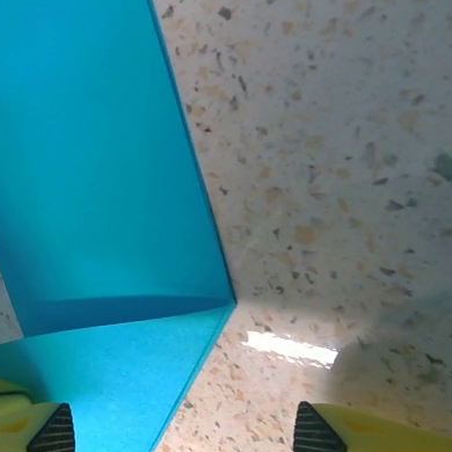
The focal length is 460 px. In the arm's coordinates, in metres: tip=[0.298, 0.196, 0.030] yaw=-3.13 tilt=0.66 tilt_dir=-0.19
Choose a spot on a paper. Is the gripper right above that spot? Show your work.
Paper: pixel (51, 71)
Going straight down, the gripper lands at: (242, 371)
Gap right in the image ≈ -0.058 m
Gap up in the image ≈ 0.071 m
Image right, in the arm's axes = (cos(yaw), sin(yaw)) = (cos(-3.13), sin(-3.13)) = (-1.000, -0.012)
Image up, in the arm's axes = (-sin(yaw), cos(yaw)) = (0.012, -1.000)
Move = gap right * image right + gap up * image up = -0.058 * (-1.000, -0.012) + 0.071 * (0.012, -1.000) = (0.059, -0.070) m
New position = tip + move = (0.298, 0.196) + (0.059, -0.070) = (0.357, 0.126) m
Distance to move = sqrt(0.059^2 + (-0.070)^2) = 0.092 m
Lined up (within 0.02 m)? 0.092 >= 0.02, so no
